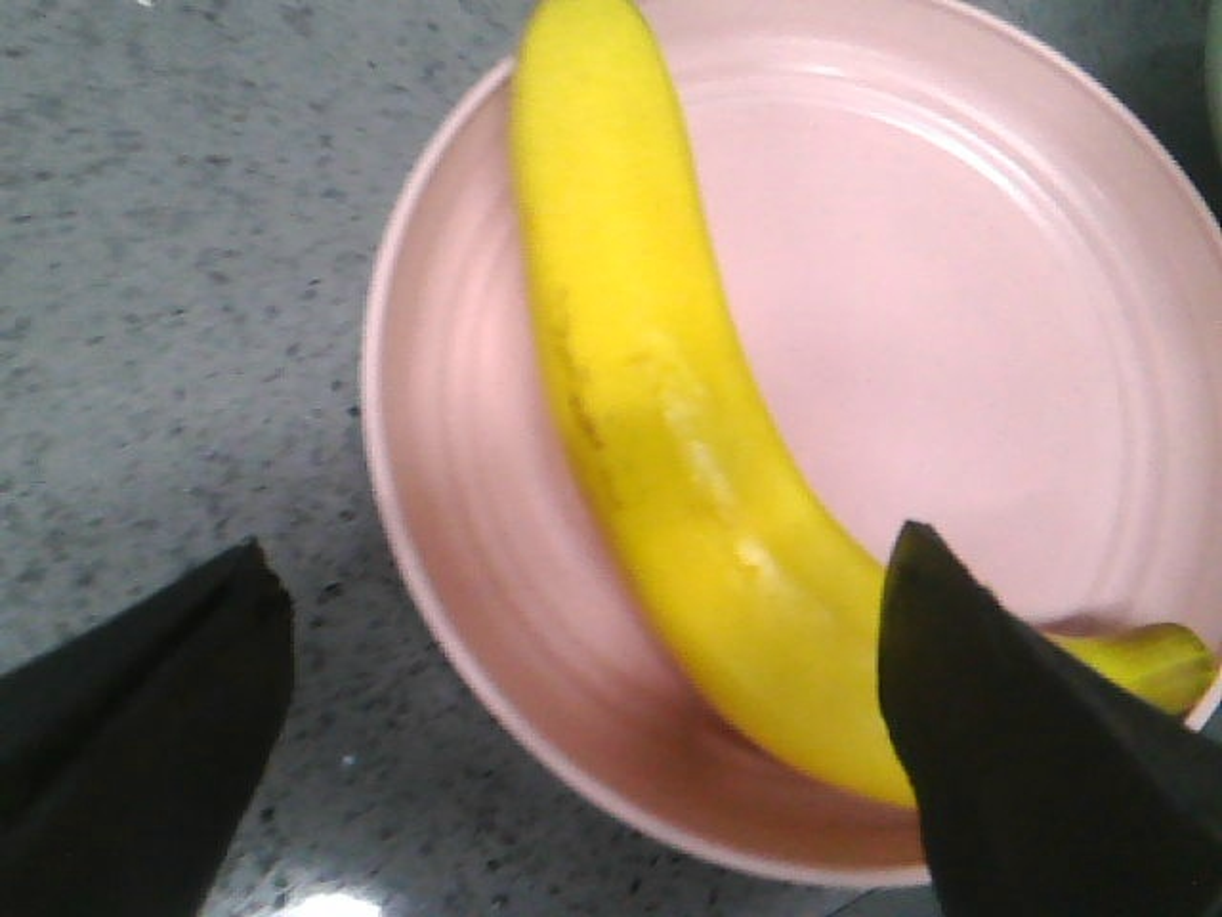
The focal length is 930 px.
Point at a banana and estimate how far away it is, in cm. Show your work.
Location: (650, 383)
Endpoints: (522, 41), (844, 788)
Apparent size = √((844 - 522)² + (788 - 41)²) = 813 px
Real size ≈ 15.5 cm
Distance = focal length · real size / apparent size = 930 · 15.5 / 813 = 17.7 cm
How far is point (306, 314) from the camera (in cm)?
20.8
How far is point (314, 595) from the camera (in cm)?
19.1
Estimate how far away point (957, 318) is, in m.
0.227
